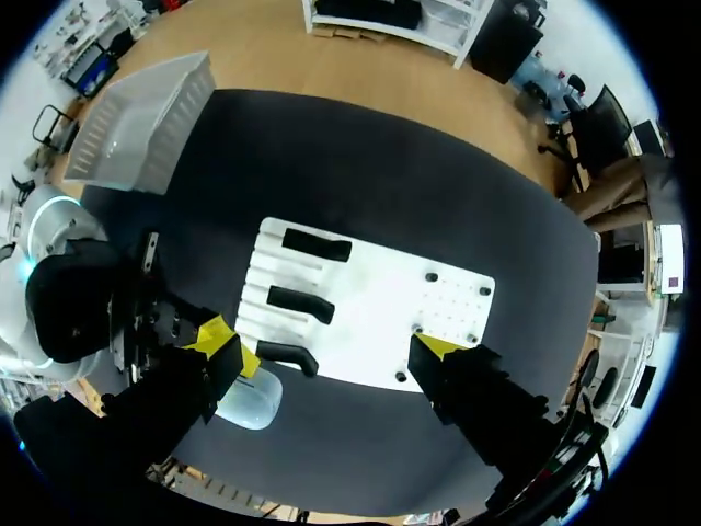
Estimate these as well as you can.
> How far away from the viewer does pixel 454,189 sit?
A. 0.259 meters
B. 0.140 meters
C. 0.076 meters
A
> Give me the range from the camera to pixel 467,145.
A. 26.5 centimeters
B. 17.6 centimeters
A
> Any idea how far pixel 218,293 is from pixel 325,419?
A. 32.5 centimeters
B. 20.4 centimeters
B
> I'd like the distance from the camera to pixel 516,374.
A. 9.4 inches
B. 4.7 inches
A
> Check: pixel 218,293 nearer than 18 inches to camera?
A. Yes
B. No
A
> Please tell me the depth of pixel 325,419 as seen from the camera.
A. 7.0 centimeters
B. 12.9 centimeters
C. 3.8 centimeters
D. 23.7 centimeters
D
